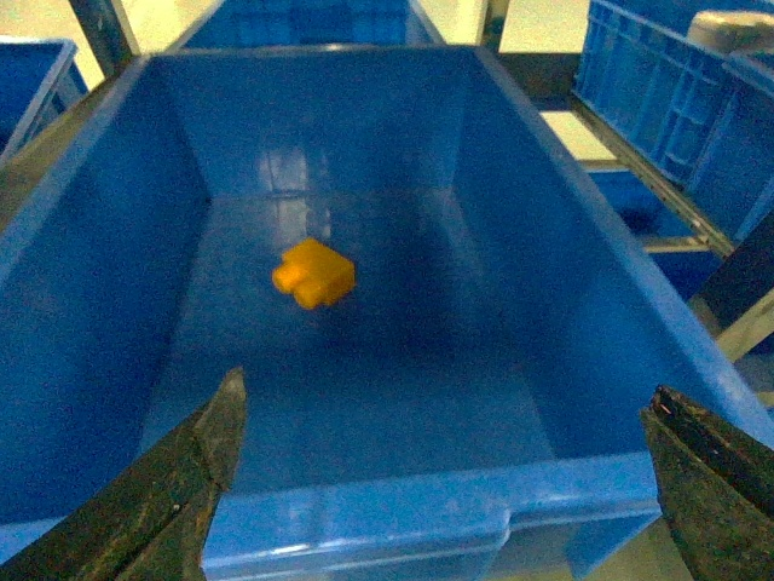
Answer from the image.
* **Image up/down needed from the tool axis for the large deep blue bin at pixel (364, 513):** down
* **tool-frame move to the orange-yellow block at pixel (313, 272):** 84 mm left, 137 mm down and 330 mm forward
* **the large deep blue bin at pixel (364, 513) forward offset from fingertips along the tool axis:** 28 mm
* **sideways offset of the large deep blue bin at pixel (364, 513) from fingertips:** 19 mm left
